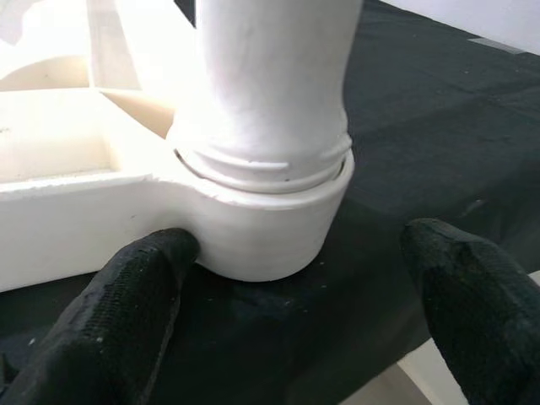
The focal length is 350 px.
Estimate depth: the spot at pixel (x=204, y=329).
98 mm
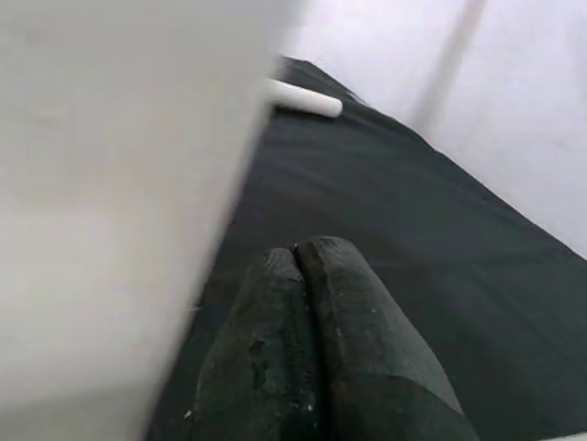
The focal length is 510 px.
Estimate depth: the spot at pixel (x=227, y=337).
72 mm
